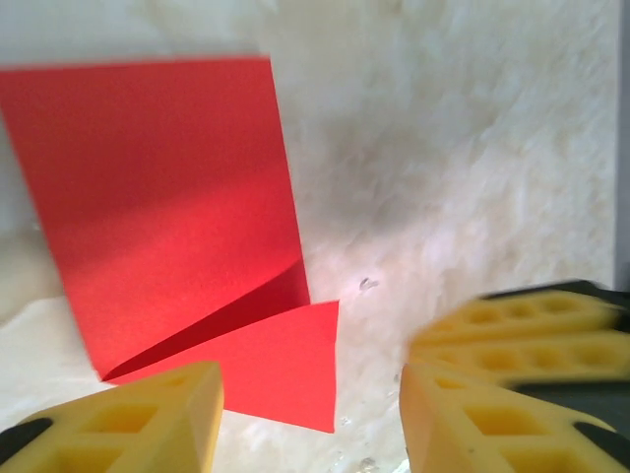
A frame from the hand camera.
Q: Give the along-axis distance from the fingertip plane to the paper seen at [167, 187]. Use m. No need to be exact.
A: Roughly 0.07m ahead of the tips.
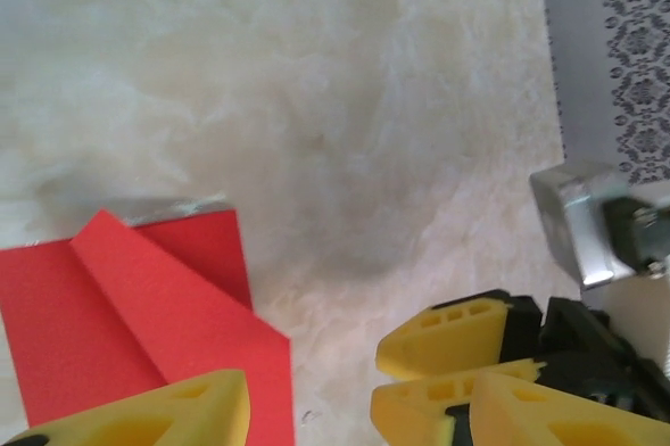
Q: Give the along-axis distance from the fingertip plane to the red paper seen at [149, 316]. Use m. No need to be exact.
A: Roughly 0.08m ahead of the tips.
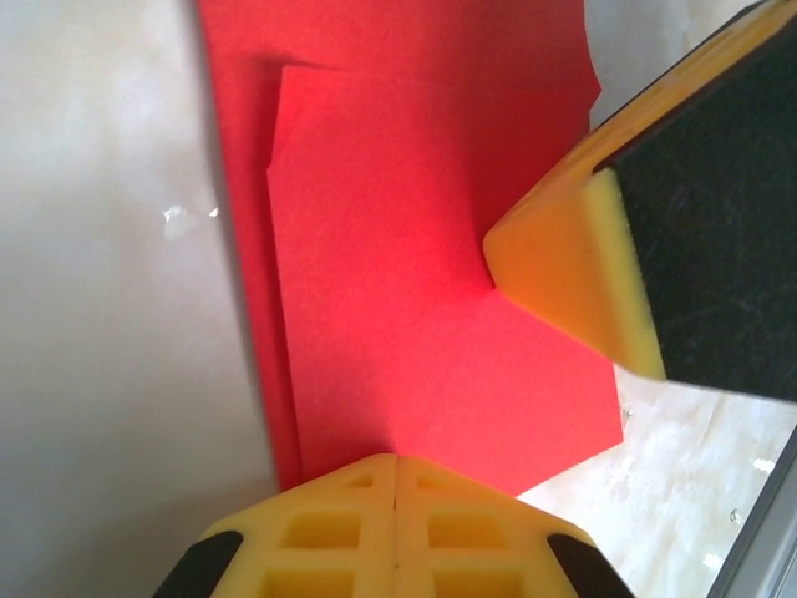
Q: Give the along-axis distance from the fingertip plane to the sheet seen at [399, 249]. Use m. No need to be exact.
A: Roughly 0.02m ahead of the tips.
